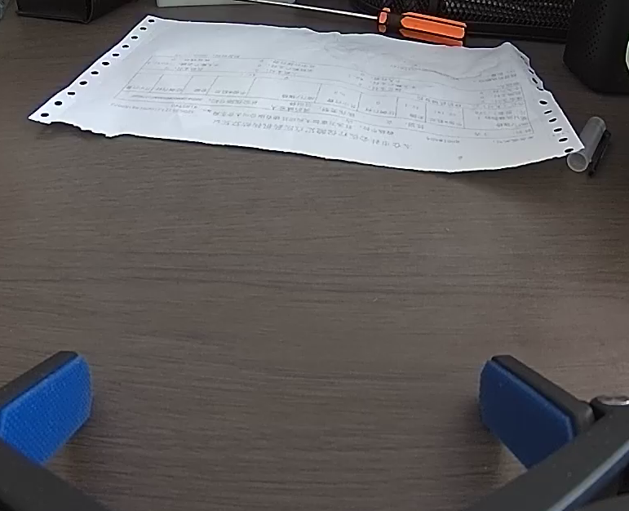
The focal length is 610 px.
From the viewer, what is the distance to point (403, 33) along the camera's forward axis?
1.083 ft

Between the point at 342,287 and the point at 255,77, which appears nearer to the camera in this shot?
the point at 342,287

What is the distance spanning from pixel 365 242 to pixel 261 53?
6.12 inches

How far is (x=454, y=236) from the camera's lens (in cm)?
20.5

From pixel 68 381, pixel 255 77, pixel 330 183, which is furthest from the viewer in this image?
pixel 255 77

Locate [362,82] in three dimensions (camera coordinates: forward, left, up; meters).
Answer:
(0.284, -0.024, 0.083)

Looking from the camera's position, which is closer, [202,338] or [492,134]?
[202,338]

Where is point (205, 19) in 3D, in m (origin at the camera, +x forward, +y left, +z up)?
(0.348, 0.067, 0.145)

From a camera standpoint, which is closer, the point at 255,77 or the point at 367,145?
the point at 367,145

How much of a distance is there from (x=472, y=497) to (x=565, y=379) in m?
0.05

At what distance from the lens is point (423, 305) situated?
180mm

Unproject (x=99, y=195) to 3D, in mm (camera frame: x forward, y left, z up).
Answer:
(215, 80, 22)

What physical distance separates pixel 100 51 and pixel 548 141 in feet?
0.79

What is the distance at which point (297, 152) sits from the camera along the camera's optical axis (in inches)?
9.42

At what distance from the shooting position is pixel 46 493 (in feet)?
0.21

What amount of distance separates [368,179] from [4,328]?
139 mm

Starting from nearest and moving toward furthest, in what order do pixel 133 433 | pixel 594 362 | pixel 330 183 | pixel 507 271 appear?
1. pixel 133 433
2. pixel 594 362
3. pixel 507 271
4. pixel 330 183

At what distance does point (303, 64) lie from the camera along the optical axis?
300 mm

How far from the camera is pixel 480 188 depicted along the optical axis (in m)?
0.23

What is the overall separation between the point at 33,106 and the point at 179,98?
0.243 ft

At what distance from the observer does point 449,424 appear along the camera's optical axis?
14.9 centimetres

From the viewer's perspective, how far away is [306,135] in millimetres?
248

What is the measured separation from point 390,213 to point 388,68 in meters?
0.12
